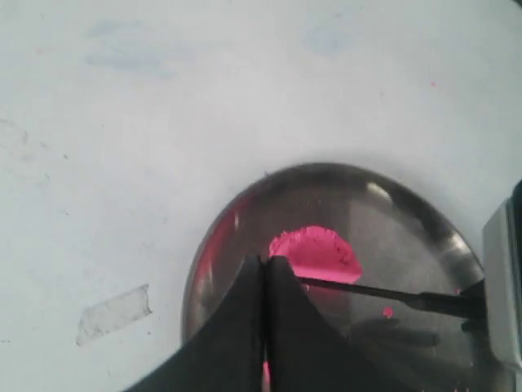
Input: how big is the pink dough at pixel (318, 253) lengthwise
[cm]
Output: 6.7 centimeters
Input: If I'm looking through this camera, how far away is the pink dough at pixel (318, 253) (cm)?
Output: 30.6 centimeters
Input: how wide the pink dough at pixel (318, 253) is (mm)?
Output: 38 millimeters
